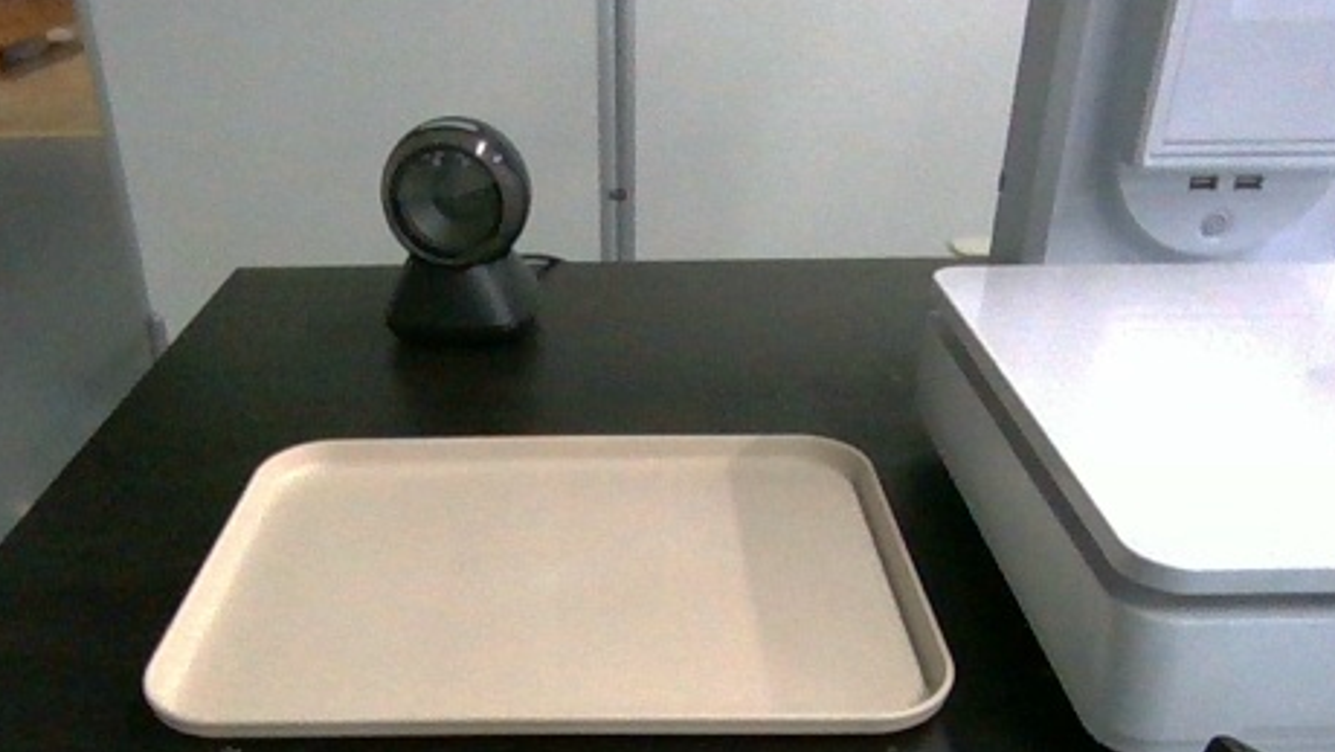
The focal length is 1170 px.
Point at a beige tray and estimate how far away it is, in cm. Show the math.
Pixel: (619, 582)
Edges: (189, 590), (914, 583)
Span in pixels = √((914 − 189)² + (590 − 583)²) = 725 px
Physical span ≈ 30.3 cm
Distance from the camera = focal length × physical span / span in pixels = 1170 × 30.3 / 725 = 48.9 cm
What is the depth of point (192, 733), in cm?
42.4
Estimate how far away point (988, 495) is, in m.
0.49
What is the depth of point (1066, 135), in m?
0.64
